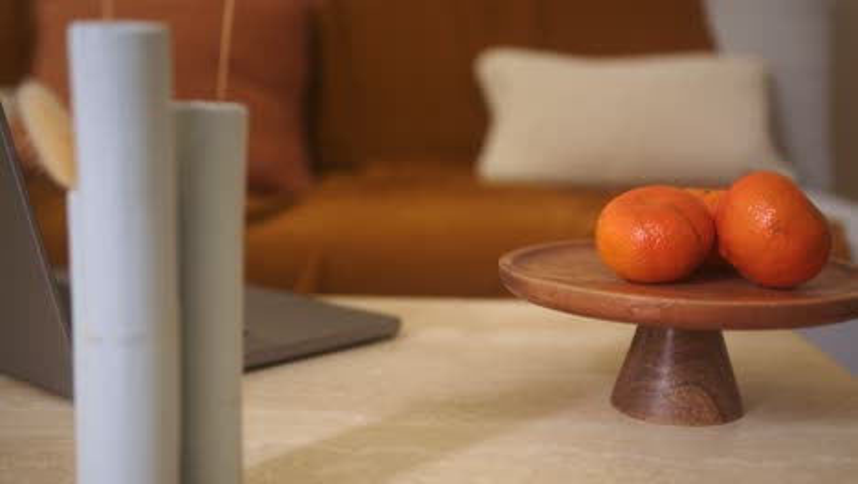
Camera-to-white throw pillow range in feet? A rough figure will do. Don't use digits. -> Eight feet.
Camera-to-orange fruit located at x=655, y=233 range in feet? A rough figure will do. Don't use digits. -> Four feet.
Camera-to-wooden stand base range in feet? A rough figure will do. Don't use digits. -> Four feet.
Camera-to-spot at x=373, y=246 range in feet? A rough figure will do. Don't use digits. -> Seven feet.
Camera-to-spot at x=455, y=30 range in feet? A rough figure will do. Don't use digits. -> Nine feet.
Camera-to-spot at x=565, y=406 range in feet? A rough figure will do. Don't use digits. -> Four feet.
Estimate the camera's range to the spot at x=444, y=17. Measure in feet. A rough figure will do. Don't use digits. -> Nine feet.
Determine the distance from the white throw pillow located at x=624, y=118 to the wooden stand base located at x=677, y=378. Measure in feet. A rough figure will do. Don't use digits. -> Five feet.
